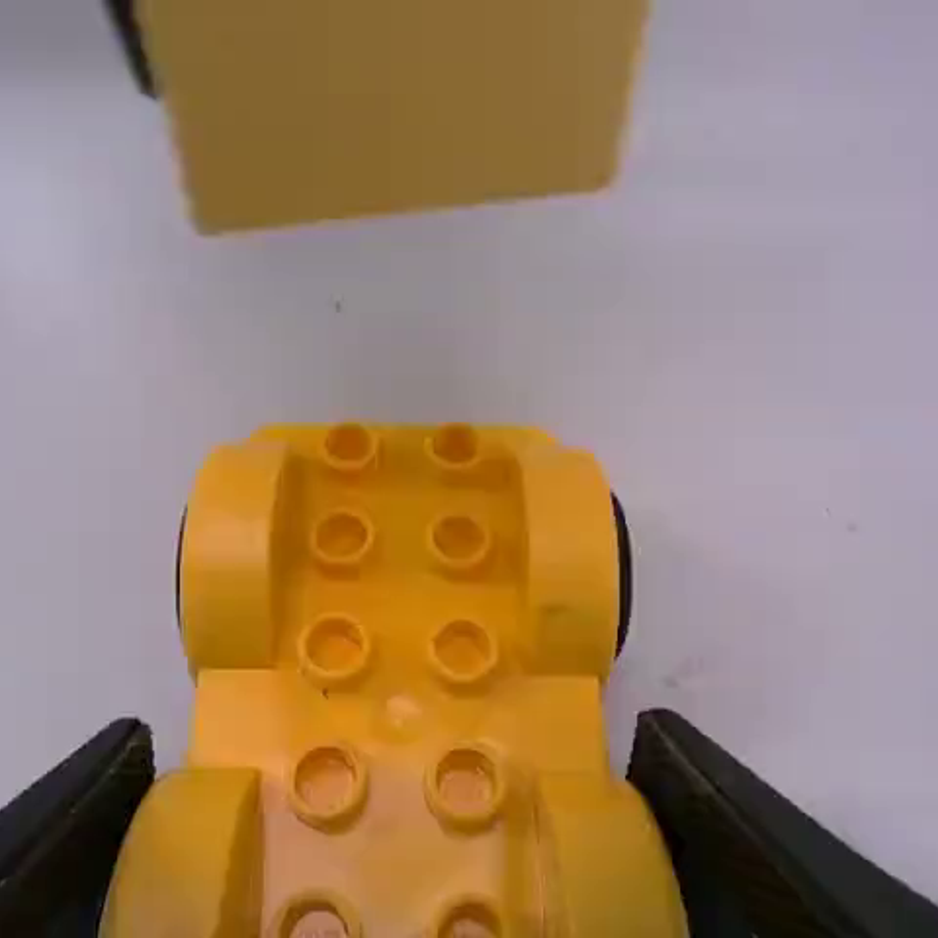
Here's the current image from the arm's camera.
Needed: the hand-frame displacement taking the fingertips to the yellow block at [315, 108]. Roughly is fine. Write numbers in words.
left: five millimetres / up: seventy-three millimetres / back: seventeen millimetres

